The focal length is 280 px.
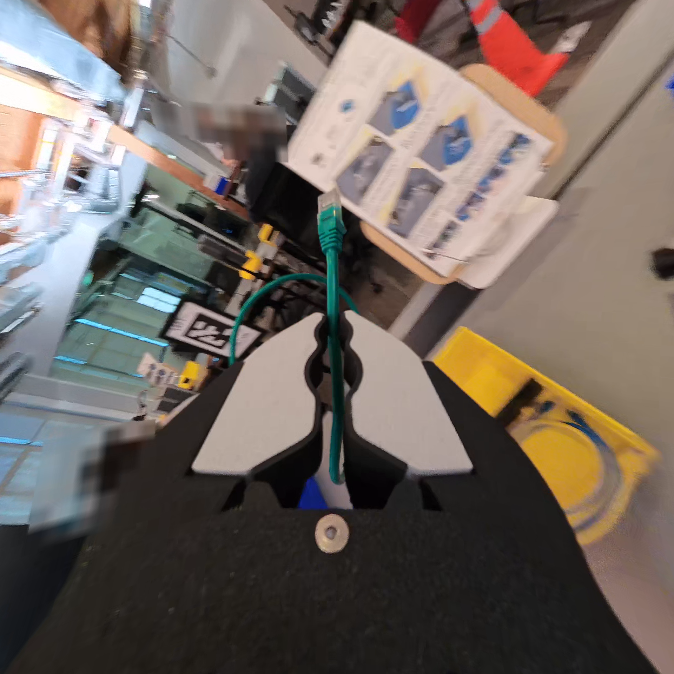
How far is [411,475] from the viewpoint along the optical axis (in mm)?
62

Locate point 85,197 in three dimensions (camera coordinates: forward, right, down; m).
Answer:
(4.057, -3.609, -2.007)

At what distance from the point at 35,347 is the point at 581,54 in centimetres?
733.2

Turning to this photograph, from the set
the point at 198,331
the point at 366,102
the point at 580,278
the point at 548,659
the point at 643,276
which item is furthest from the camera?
the point at 198,331

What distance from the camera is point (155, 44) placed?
4131mm

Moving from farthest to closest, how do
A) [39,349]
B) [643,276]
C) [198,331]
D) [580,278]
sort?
[39,349], [198,331], [580,278], [643,276]

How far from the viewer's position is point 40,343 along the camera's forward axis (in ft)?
15.619

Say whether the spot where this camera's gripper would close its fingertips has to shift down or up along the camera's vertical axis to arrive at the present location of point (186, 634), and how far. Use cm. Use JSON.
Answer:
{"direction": "down", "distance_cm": 5.1}

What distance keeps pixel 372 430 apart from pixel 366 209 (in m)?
0.584

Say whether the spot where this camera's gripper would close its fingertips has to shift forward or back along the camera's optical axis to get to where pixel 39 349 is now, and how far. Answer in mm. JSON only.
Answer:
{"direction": "forward", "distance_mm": 4662}

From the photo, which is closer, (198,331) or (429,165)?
(429,165)

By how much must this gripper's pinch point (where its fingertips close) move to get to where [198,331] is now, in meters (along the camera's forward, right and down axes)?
(0.872, -0.497, -0.011)

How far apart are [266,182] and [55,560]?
372.0cm

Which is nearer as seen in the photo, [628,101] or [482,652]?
[482,652]

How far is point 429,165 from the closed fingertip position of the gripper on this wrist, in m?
0.537

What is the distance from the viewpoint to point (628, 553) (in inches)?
14.02

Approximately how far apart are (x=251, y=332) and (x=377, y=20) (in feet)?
16.147

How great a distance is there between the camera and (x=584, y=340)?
0.471m

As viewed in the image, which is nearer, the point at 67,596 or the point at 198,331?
the point at 67,596

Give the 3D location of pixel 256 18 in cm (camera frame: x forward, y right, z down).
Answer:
(484.2, -137.3, -546.1)

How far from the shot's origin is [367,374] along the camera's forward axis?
90 millimetres

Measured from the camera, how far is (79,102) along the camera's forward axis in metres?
3.344

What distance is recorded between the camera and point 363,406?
0.258 feet

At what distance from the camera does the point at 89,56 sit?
104.15 inches

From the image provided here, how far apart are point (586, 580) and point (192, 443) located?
81mm

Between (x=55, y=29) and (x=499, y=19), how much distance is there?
305.5cm

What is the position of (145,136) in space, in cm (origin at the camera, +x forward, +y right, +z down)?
(475.8, -322.8, -337.6)
